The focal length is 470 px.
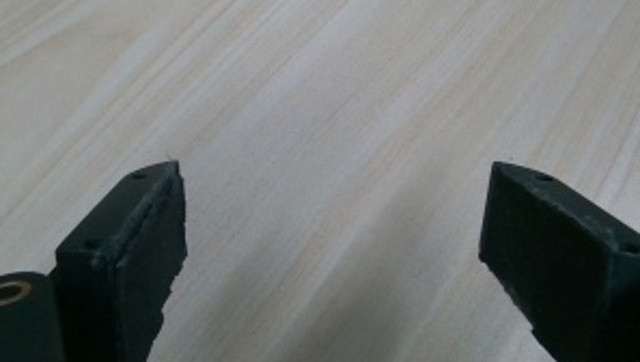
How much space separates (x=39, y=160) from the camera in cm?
13.8

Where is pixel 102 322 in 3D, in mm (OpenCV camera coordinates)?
(-31, 20, 66)

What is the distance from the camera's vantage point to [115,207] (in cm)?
7.7

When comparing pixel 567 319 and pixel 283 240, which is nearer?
pixel 567 319

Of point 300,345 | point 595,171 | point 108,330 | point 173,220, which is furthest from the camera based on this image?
point 595,171

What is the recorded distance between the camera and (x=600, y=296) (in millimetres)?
72

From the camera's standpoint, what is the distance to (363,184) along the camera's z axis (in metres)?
0.143

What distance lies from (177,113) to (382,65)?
71mm

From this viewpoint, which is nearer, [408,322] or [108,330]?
[108,330]

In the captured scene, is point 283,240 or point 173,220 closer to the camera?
point 173,220

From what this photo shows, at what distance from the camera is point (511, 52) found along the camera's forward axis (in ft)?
0.550

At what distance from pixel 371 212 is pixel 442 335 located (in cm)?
3.8

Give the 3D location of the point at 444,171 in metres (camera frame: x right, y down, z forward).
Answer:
(0.038, -0.003, 0.147)

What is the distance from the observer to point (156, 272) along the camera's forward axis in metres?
0.080

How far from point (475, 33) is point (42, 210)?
15.5 centimetres

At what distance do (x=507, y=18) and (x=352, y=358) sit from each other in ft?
0.434

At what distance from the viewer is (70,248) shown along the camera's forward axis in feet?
0.214

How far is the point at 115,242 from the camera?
0.221 ft

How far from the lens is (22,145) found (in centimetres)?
13.9

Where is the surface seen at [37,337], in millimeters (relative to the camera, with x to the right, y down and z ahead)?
(-35, 19, 56)

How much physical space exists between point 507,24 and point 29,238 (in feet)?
0.570

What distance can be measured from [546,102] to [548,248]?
9.4 centimetres

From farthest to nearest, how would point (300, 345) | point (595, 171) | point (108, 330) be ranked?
point (595, 171) > point (300, 345) > point (108, 330)
